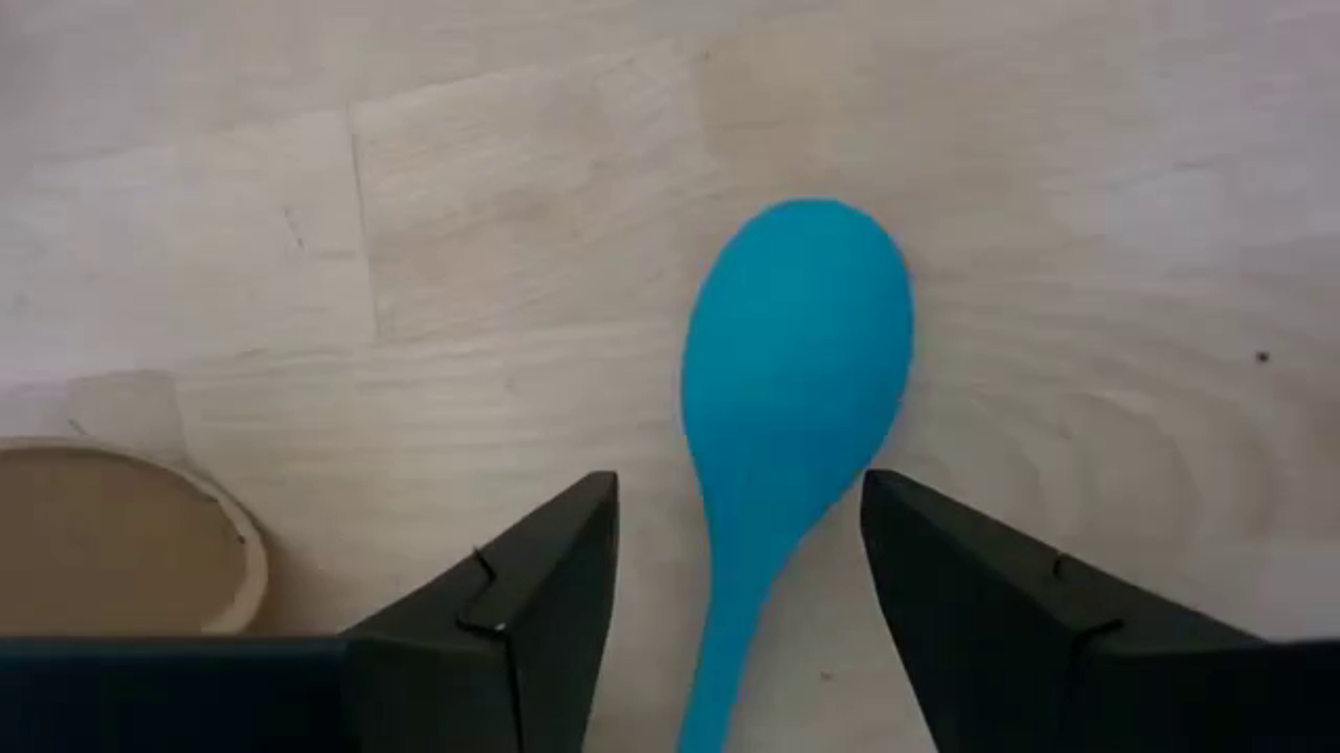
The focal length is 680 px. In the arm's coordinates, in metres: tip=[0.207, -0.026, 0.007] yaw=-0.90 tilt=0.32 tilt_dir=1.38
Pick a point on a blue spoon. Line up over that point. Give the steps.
Blue spoon: pixel (796, 398)
Going straight down, the gripper lands at: (738, 495)
Gap right in the picture: about 0.009 m
Gap up in the picture: about 0.016 m
Picture right, in the arm's axes = (cos(yaw), sin(yaw)) = (cos(-0.90), sin(-0.90)) = (0.622, -0.783)
Picture up, in the arm's axes = (-sin(yaw), cos(yaw)) = (0.783, 0.622)
Move = gap right * picture right + gap up * picture up = 0.009 * (0.622, -0.783) + 0.016 * (0.783, 0.622) = (0.018, 0.003) m
New position = tip + move = (0.207, -0.026) + (0.018, 0.003) = (0.225, -0.023) m
Length of the move = sqrt(0.018^2 + 0.003^2) = 0.018 m
Already lined up (within 0.02 m)? 0.018 < 0.02, so yes
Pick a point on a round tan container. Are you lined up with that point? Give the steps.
Round tan container: pixel (116, 555)
Going straight down, the gripper lands at: (738, 495)
Gap right in the picture: about -0.109 m
Gap up in the picture: about -0.014 m
Picture right, in the arm's axes = (cos(yaw), sin(yaw)) = (cos(-0.90), sin(-0.90)) = (0.622, -0.783)
Picture up, in the arm's axes = (-sin(yaw), cos(yaw)) = (0.783, 0.622)
Move = gap right * picture right + gap up * picture up = -0.109 * (0.622, -0.783) + (-0.014) * (0.783, 0.622) = (-0.079, 0.077) m
New position = tip + move = (0.207, -0.026) + (-0.079, 0.077) = (0.128, 0.051) m
Length of the move = sqrt((-0.079)^2 + 0.077^2) = 0.110 m
Lined up (within 0.02 m)? 0.110 >= 0.02, so no
